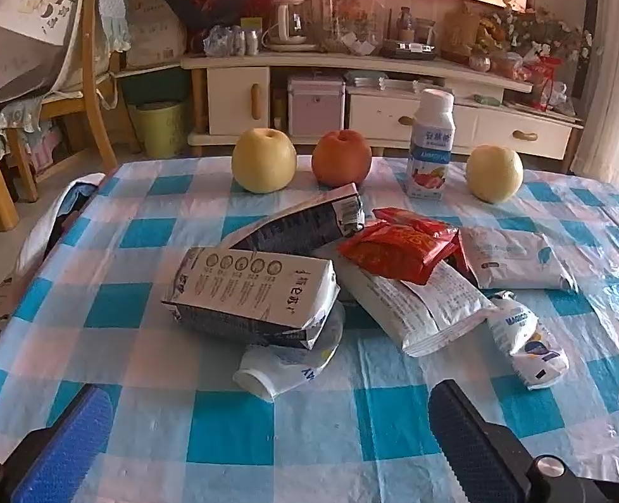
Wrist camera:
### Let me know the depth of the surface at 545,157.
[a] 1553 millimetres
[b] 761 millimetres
[a]

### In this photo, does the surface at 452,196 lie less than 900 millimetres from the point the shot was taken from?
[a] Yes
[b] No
[a]

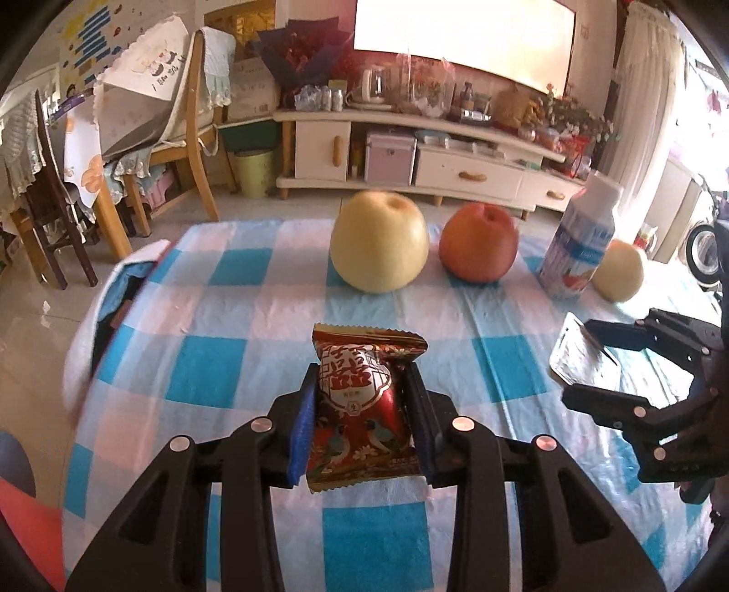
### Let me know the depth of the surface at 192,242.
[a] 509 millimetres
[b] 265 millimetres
[b]

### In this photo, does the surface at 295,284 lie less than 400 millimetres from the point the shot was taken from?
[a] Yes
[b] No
[a]

